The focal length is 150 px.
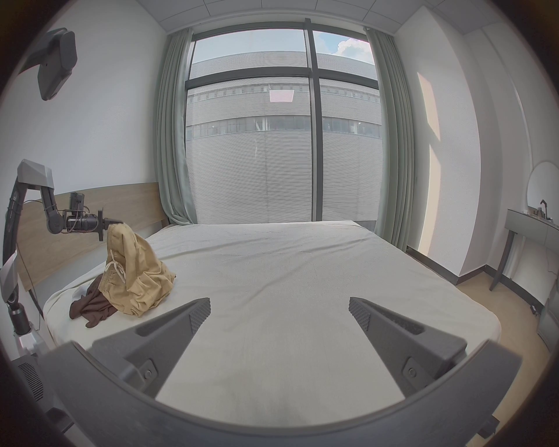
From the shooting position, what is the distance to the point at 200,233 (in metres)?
1.190

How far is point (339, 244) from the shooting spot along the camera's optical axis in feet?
3.019

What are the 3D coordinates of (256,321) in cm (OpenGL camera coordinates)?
(-6.8, -28.6, -39.6)

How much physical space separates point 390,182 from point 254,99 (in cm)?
166.1

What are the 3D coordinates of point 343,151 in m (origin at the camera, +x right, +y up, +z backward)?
(0.649, 0.732, -1.363)

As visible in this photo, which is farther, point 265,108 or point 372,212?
point 372,212

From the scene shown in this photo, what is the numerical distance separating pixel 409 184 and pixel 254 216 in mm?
1717

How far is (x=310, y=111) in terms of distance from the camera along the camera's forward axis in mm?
1354

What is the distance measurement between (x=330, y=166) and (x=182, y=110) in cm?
164.4

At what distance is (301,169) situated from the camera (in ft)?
4.940

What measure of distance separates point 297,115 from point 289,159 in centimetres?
49.0

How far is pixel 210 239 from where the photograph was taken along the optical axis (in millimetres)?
1033

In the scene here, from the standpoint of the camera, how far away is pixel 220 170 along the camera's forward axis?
1.459 metres

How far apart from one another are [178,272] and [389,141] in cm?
202.8

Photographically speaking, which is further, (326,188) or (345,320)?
(326,188)

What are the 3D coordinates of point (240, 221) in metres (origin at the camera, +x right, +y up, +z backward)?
(-0.422, 0.027, -1.599)

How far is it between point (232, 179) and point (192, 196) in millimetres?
469

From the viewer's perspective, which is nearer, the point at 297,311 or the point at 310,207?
the point at 297,311

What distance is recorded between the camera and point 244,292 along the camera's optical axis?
523 millimetres

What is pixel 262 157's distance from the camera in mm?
1458

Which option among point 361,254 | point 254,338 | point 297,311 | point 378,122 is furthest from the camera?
point 378,122

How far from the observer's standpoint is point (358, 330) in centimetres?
33.0

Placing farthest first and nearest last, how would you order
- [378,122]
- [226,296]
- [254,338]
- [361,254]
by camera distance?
[378,122] > [361,254] > [226,296] > [254,338]
